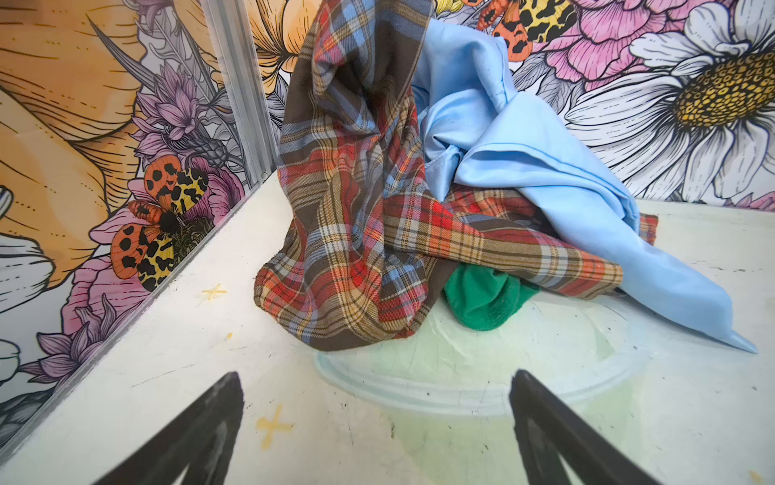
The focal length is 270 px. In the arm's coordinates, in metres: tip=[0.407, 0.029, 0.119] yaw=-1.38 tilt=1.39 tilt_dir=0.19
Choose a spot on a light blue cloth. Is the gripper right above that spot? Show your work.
Light blue cloth: pixel (496, 138)
Going straight down, the gripper lands at: (375, 483)
Error right in the image ~ 0.092 m
Error up in the image ~ 0.160 m
Image right, in the arm's axes = (cos(yaw), sin(yaw)) = (cos(-1.38), sin(-1.38)) = (0.190, -0.982)
Image up, in the arm's axes = (-sin(yaw), cos(yaw)) = (0.982, 0.190)
Move = error right * image right + error up * image up = 0.092 * (0.190, -0.982) + 0.160 * (0.982, 0.190) = (0.175, -0.060) m
Goal = tip + move = (0.407, 0.029) + (0.175, -0.060) = (0.582, -0.031) m
Length of the move = sqrt(0.175**2 + (-0.060)**2) = 0.185 m
Lined up (within 0.02 m)? 0.185 >= 0.02, so no
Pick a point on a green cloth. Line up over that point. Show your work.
Green cloth: pixel (485, 294)
Going straight down, the gripper lands at: (375, 483)
Error right in the image ~ 0.086 m
Error up in the image ~ 0.096 m
Image right, in the arm's axes = (cos(yaw), sin(yaw)) = (cos(-1.38), sin(-1.38)) = (0.190, -0.982)
Image up, in the arm's axes = (-sin(yaw), cos(yaw)) = (0.982, 0.190)
Move = error right * image right + error up * image up = 0.086 * (0.190, -0.982) + 0.096 * (0.982, 0.190) = (0.111, -0.066) m
Goal = tip + move = (0.407, 0.029) + (0.111, -0.066) = (0.518, -0.037) m
Length of the move = sqrt(0.111**2 + (-0.066)**2) = 0.129 m
Lined up to begin with (within 0.02 m)? 0.129 >= 0.02, so no
